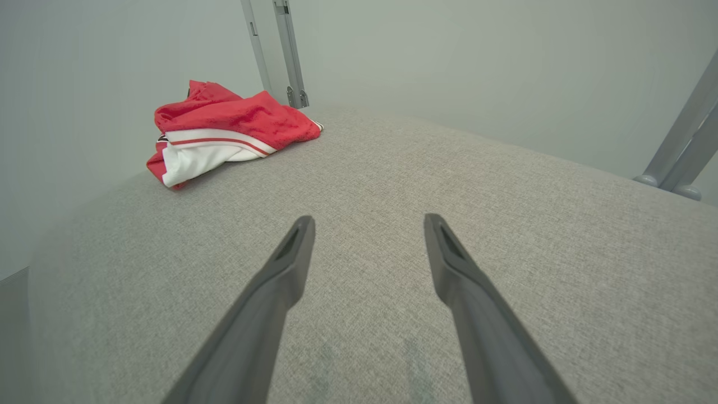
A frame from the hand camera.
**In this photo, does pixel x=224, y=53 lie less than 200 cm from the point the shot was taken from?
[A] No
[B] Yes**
B

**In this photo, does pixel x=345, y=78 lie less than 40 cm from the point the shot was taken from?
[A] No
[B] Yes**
A

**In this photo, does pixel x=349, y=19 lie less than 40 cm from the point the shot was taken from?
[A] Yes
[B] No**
B

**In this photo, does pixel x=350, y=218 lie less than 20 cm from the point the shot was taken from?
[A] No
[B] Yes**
A

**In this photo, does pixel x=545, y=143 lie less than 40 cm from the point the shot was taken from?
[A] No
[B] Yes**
A

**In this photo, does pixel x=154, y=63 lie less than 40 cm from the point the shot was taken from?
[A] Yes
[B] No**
B

